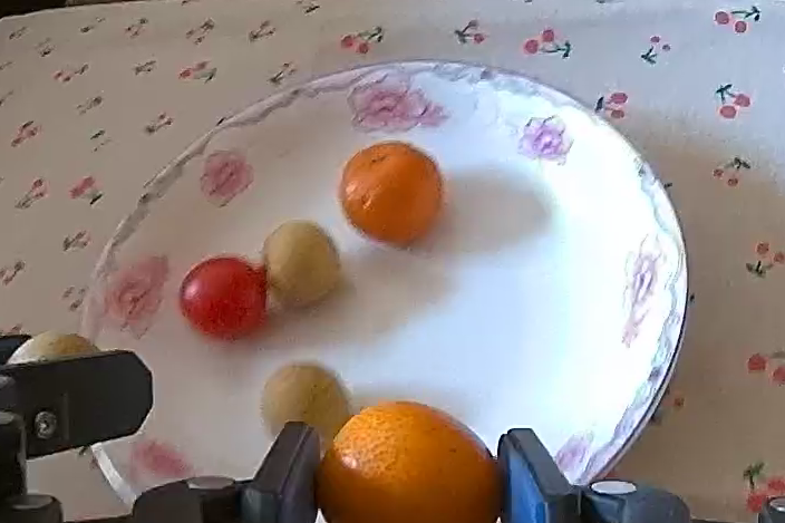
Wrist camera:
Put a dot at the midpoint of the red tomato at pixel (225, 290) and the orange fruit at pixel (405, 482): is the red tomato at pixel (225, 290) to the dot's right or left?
left

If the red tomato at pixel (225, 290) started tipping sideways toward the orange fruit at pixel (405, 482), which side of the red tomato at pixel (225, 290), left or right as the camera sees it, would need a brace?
right

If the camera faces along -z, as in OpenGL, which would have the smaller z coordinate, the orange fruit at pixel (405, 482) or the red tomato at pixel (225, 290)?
the red tomato

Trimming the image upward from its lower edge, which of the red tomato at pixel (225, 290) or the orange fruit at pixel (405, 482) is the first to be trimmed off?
the orange fruit

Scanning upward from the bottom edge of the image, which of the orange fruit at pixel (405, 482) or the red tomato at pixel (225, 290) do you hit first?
the orange fruit

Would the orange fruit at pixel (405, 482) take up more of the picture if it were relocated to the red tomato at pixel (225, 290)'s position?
no

